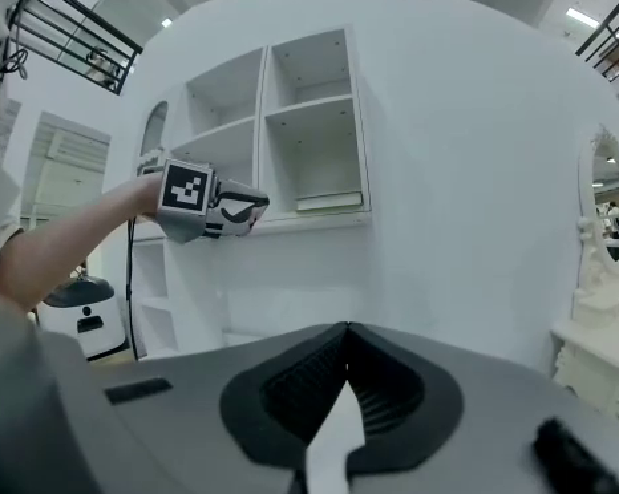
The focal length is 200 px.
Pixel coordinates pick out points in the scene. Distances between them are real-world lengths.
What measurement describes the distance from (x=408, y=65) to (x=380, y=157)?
0.446 m

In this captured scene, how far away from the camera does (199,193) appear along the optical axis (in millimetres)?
212

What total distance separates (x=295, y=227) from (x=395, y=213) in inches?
13.48

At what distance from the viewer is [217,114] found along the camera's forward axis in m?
0.863

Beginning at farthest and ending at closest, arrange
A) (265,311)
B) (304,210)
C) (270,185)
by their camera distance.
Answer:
(265,311)
(270,185)
(304,210)

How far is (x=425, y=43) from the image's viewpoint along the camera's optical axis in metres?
0.513

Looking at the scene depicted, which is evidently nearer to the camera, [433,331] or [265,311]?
[433,331]

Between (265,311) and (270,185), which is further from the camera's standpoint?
(265,311)

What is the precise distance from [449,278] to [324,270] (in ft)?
1.457

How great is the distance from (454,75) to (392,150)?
17.99 inches

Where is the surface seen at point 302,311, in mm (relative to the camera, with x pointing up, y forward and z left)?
(-247, 769, 31)

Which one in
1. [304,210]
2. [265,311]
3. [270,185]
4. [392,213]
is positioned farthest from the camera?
[265,311]

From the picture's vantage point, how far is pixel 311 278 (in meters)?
0.748

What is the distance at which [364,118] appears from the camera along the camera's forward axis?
0.426 metres

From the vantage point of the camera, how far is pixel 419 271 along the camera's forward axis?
0.619m

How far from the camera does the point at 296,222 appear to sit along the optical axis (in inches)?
19.44

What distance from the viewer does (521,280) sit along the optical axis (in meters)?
0.483

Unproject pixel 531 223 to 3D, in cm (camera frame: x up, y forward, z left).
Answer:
(6.0, 45.5, -79.4)

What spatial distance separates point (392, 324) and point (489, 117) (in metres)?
0.877

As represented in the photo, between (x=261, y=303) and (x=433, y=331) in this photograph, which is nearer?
(x=433, y=331)

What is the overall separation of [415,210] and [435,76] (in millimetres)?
575

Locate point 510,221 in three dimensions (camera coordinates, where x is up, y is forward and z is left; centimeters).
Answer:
(7.3, 48.8, -70.0)

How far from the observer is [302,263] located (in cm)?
75.6
